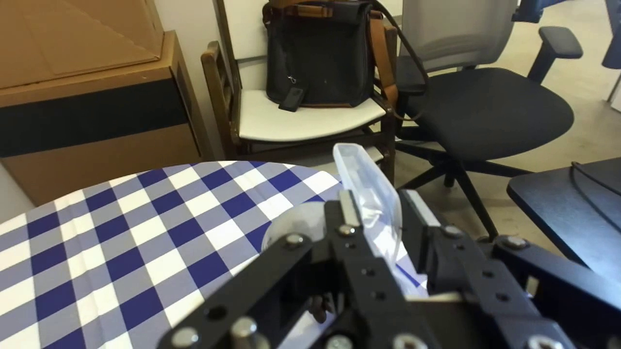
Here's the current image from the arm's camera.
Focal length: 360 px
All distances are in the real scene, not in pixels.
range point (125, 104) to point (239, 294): 109.1 cm
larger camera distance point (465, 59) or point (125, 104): point (465, 59)
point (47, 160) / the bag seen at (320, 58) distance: 88.5 cm
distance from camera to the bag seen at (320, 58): 114.5 cm
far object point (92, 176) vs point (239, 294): point (92, 176)
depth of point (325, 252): 12.4 cm
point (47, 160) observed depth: 105.8 cm
